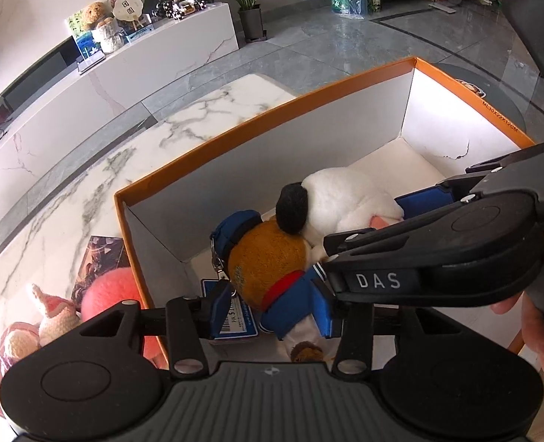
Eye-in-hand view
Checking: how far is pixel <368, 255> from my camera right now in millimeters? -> 100
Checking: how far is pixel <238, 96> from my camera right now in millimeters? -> 388
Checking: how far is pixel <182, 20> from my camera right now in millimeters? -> 1032
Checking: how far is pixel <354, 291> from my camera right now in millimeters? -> 101
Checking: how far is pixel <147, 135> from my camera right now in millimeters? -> 372
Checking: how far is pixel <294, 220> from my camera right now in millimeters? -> 180
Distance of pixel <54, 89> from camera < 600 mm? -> No.
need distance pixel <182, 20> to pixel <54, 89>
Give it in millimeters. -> 717
